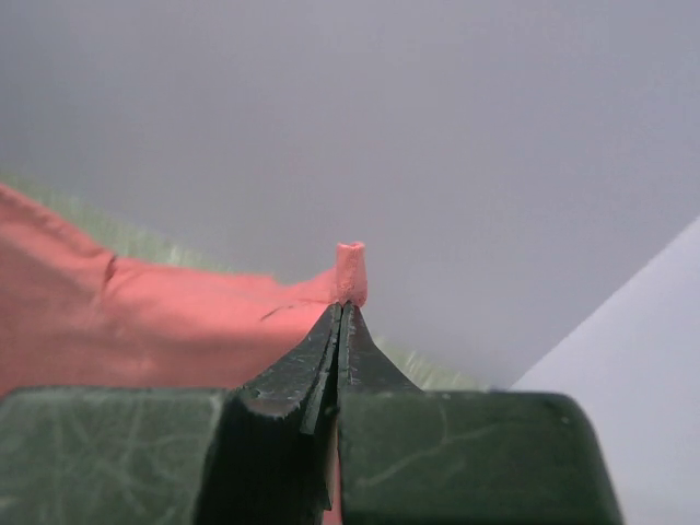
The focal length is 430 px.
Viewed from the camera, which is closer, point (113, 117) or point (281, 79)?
point (281, 79)

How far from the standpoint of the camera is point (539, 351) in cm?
76.8

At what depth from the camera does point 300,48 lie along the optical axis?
0.554m

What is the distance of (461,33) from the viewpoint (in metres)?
0.487

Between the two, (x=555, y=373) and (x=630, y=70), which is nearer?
(x=630, y=70)

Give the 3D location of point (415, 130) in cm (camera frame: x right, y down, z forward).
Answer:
(7.6, -17.4, 57.8)

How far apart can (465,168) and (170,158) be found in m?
0.504

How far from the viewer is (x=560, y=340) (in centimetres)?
73.6

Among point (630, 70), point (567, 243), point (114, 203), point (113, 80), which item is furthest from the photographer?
point (114, 203)

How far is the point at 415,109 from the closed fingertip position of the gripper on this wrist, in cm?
47.0

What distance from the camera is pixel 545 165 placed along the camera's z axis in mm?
553

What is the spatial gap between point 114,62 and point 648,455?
2.895 ft

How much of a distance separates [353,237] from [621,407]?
0.449 metres

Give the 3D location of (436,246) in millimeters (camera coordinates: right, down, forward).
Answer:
(126, -22, 691)

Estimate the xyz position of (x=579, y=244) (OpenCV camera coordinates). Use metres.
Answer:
(0.314, -0.022, 0.609)

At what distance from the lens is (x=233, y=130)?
669 mm

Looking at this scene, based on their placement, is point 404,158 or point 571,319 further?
point 571,319

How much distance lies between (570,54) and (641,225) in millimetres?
249

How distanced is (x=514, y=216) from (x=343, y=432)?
0.627 metres

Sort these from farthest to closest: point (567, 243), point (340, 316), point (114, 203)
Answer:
1. point (114, 203)
2. point (567, 243)
3. point (340, 316)

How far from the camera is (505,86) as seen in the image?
1.668ft

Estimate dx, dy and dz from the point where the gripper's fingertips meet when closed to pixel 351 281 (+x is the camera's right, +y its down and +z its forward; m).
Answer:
(0.003, -0.011, -0.002)

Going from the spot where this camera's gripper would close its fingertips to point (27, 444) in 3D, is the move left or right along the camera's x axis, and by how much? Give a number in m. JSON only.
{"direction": "left", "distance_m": 0.019}

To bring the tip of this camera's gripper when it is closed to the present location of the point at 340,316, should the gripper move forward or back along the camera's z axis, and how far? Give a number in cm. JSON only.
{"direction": "back", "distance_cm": 2.1}

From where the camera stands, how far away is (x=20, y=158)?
2.878 ft

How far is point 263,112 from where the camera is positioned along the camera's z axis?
632 mm

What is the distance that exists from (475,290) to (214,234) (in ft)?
1.641
